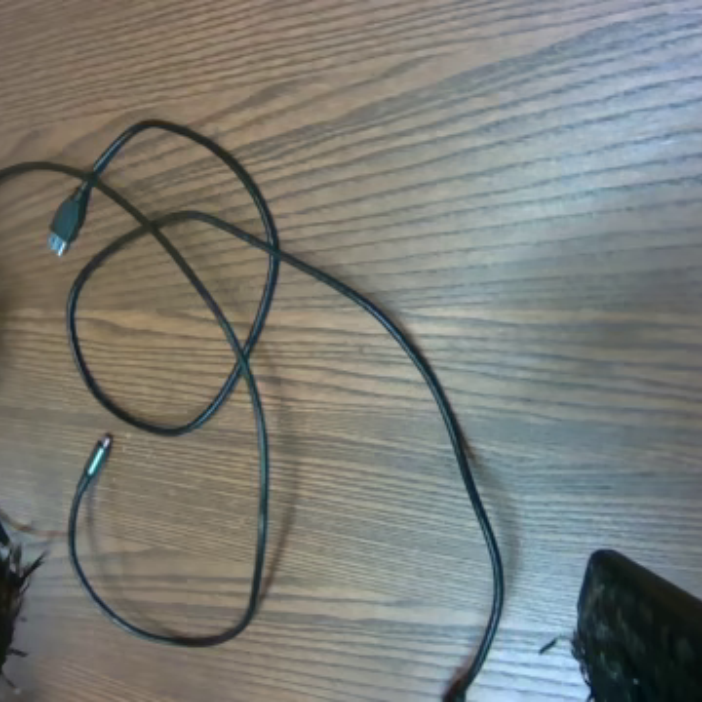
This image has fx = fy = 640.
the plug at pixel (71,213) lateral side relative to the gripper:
left
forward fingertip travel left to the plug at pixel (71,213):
327 mm
